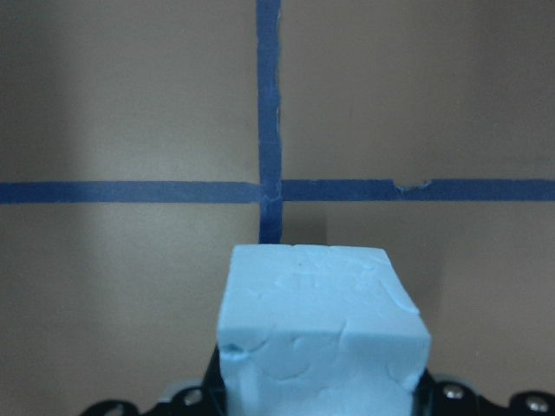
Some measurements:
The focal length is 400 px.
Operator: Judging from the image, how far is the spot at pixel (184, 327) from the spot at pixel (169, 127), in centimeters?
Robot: around 9.8 cm
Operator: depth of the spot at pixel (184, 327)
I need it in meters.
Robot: around 0.200 m
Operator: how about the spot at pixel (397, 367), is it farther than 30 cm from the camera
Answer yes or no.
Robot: no
